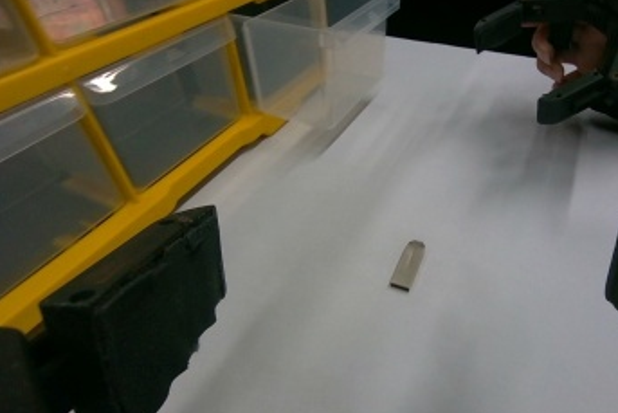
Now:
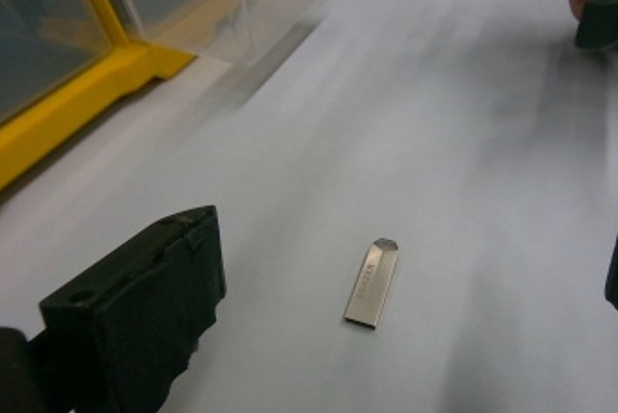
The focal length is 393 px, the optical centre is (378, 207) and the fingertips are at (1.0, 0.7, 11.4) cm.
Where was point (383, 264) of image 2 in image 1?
[415, 255]
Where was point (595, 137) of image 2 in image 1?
[564, 184]
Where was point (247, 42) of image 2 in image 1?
[322, 111]
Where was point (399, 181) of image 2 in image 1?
[426, 206]
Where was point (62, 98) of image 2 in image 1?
[212, 146]
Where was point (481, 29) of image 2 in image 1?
[491, 106]
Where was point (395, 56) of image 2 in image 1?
[426, 124]
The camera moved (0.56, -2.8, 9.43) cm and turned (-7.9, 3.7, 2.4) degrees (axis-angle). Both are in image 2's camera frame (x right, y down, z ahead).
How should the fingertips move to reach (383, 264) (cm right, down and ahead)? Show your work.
In image 1: (415, 255)
Lens distortion: small
Corrected for the turn = (415, 255) rotated by (7.9, -3.7, -2.4) degrees = (390, 199)
Shift in y = 199 - 264 = -65 px
Pixels from centre = 199 - 207 = -8 px
Depth = (focal length · move down - pixels from centre · move ahead) / shift = (393 · (-2.8) - (-8) · 9.43) / (-65) = (-1100.4 - (-75.44)) / (-65) = -1024.96 / (-65) = 15.8 cm
Right of the camera = (x - centre x) · depth / focal length = (383 - 378) · 15.8 / 393 = 0.2 cm
Down from the camera = (y - centre y) · depth / focal length = (264 - 207) · 15.8 / 393 = 2.3 cm
From the fingertips = (right, down, depth) - fingertips = (0.2, 2.3, 15.8) - (1.0, 0.7, 11.4) = (-0.8, 1.6, 4.4) cm
Between the fingers? no
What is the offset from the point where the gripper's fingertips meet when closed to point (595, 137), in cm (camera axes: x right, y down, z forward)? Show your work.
In image 1: (564, 184)
Lens distortion: small
Corrected for the turn = (564, 184) rotated by (7.9, -3.7, -2.4) degrees = (535, 123)
Shift in x = 535 - 595 = -60 px
Pixels from centre = 535 - 378 = 157 px
Depth = (focal length · move right - pixels from centre · move ahead) / shift = (393 · 0.56 - 157 · 9.43) / (-60) = (220.08 - 1480.51) / (-60) = -1260.43 / (-60) = 21.0 cm
Right of the camera = (x - centre x) · depth / focal length = (595 - 378) · 21.0 / 393 = 11.6 cm
Down from the camera = (y - centre y) · depth / focal length = (137 - 207) · 21.0 / 393 = -3.7 cm
From the fingertips = (right, down, depth) - fingertips = (11.6, -3.7, 21.0) - (1.0, 0.7, 11.4) = (10.6, -4.4, 9.6) cm
Between the fingers? no
